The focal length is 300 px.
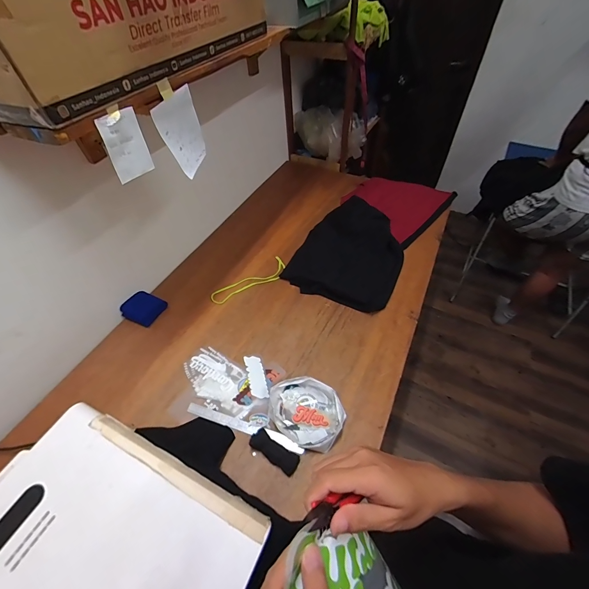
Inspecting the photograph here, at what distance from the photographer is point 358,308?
3.385 ft

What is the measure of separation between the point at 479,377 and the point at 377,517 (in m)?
1.767

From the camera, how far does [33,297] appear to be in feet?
2.636

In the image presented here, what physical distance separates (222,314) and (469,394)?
141.1 cm

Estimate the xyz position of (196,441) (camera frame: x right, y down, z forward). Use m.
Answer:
(-0.251, 0.378, 0.765)

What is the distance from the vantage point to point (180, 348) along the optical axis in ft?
3.128

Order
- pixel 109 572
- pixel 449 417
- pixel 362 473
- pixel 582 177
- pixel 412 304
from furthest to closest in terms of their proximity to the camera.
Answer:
pixel 449 417 > pixel 582 177 > pixel 412 304 > pixel 109 572 > pixel 362 473

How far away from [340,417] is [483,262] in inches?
71.28

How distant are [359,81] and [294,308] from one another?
108.2 cm

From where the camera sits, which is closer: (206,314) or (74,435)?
(74,435)

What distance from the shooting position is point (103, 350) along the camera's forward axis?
3.173ft

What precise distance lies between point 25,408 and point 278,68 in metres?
1.617

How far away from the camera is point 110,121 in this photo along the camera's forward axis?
1.615 ft

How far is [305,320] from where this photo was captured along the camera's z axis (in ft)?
3.306

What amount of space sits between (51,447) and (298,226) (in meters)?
1.101

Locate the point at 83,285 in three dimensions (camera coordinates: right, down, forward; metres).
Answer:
(-0.640, -0.027, 0.903)

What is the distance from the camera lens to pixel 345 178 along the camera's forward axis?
155.0 cm

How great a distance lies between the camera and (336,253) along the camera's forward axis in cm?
114.8

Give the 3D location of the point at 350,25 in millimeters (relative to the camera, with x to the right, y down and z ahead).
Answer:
(220, -1068, 1181)

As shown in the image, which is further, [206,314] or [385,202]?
[385,202]

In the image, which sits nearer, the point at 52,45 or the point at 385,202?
the point at 52,45

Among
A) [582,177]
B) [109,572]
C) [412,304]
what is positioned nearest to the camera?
[109,572]

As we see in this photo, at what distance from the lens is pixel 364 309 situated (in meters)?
1.025
